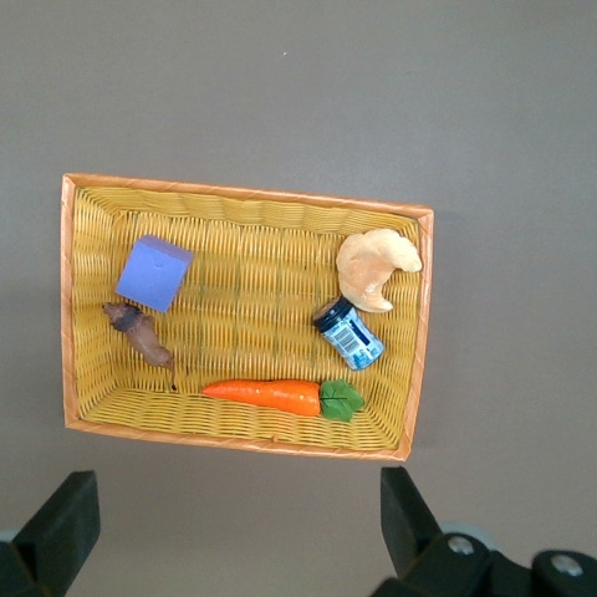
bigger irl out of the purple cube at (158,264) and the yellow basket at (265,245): the yellow basket
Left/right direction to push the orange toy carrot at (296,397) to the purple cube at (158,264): left.
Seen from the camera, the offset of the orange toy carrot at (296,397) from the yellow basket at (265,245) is 3.6cm right, 17.8cm down and 0.4cm back.
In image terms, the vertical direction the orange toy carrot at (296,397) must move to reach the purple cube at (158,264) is up.
